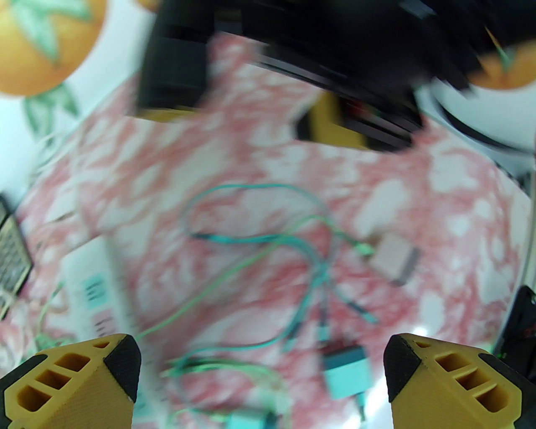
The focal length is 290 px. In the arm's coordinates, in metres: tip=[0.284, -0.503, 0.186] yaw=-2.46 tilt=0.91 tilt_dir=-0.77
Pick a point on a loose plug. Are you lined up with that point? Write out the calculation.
Loose plug: pixel (347, 373)
Where the gripper would land if lowered vertically: (274, 339)
Error right in the image: about 0.066 m
Error up in the image: about -0.037 m
Image right, in the arm's axes = (cos(yaw), sin(yaw)) = (cos(-2.46), sin(-2.46)) = (-0.777, -0.630)
Image up, in the arm's axes = (-sin(yaw), cos(yaw)) = (0.630, -0.777)
Move = error right * image right + error up * image up = 0.066 * (-0.777, -0.630) + (-0.037) * (0.630, -0.777) = (-0.075, -0.013) m
Goal = tip + move = (0.284, -0.503) + (-0.075, -0.013) = (0.209, -0.516) m
Distance to move = sqrt((-0.075)^2 + (-0.013)^2) = 0.076 m
Lined up (within 0.02 m)? 0.076 >= 0.02, so no
